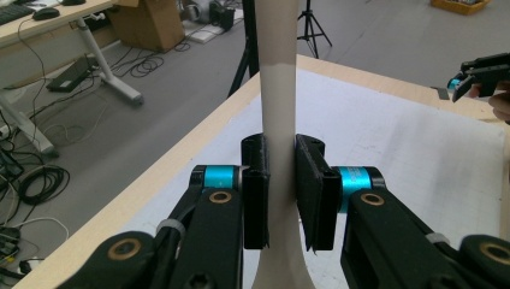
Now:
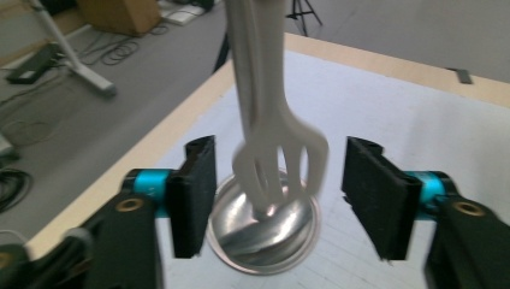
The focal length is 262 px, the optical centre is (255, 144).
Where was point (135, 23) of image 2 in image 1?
[161, 40]
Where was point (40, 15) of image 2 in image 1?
[84, 33]
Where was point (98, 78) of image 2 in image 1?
[128, 89]
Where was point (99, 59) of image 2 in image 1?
[128, 72]
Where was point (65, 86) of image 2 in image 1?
[98, 94]
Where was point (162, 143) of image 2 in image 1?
[204, 137]
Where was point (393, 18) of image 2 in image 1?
[399, 41]
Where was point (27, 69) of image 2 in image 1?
[65, 79]
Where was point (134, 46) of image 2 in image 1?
[159, 60]
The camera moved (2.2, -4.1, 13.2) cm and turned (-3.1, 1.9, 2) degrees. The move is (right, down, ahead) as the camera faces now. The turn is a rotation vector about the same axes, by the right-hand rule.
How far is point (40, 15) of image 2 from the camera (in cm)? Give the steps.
Same point in image 1: (84, 33)
Lens distortion: small
Corrected for the turn = (84, 33) rotated by (3.1, -1.9, -2) degrees = (63, 20)
Parallax in x = 63 - 40 = 23 px
Pixels from centre = 63 - 255 = -192 px
Depth = (focal length * move right - pixels from centre * move ahead) / parallax = (262 * 2.2 - (-192) * 13.2) / 23 = (576.4 - (-2534.4)) / 23 = 3110.8 / 23 = 135.3 cm
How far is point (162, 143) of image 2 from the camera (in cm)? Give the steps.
Same point in image 1: (204, 137)
Lens distortion: small
Corrected for the turn = (204, 137) rotated by (3.1, -1.9, -2) degrees = (194, 125)
Parallax in x = 194 - 162 = 32 px
Pixels from centre = 194 - 255 = -61 px
Depth = (focal length * move right - pixels from centre * move ahead) / parallax = (262 * 2.2 - (-61) * 13.2) / 32 = (576.4 - (-805.2)) / 32 = 1381.6 / 32 = 43.2 cm
